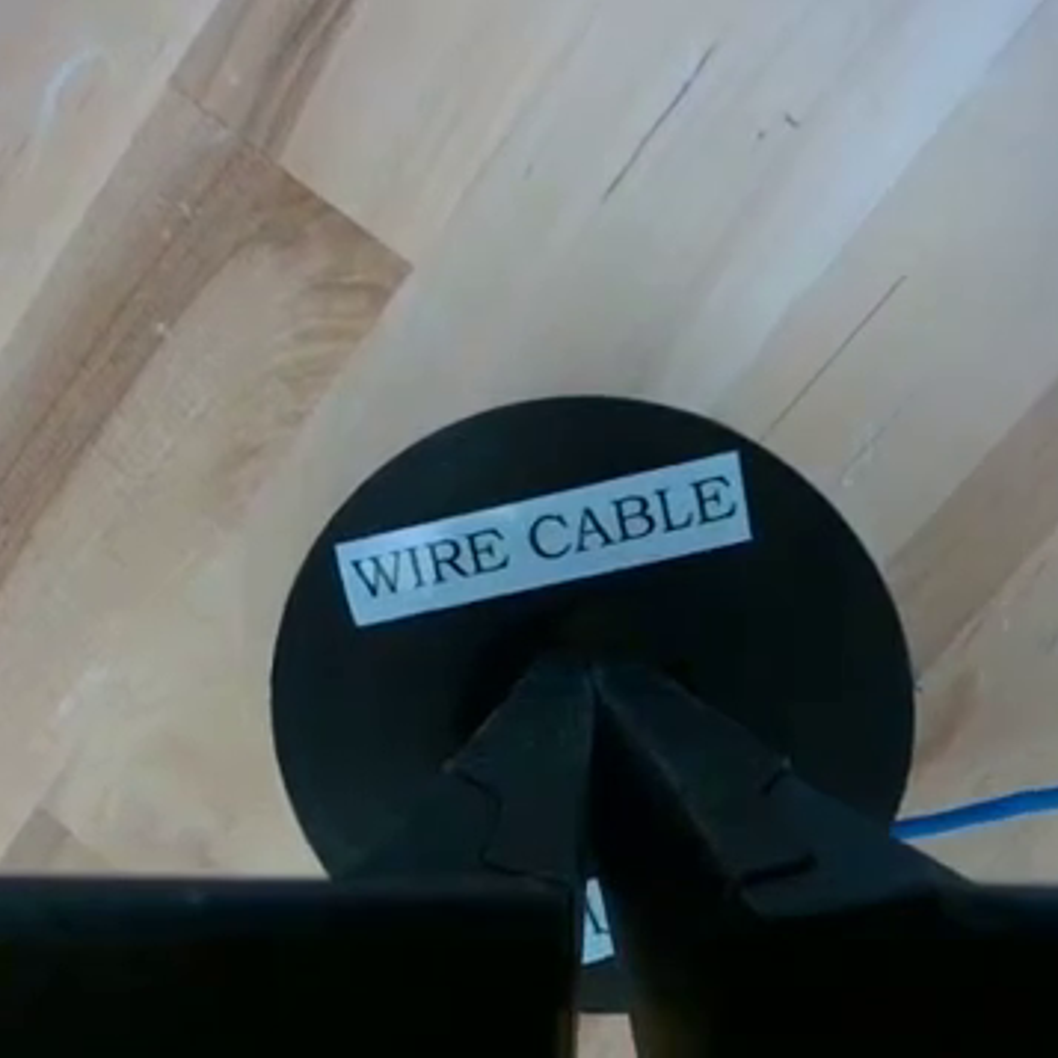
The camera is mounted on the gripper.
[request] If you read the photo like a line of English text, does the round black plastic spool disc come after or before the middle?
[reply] after
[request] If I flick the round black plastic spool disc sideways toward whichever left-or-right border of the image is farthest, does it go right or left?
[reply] left
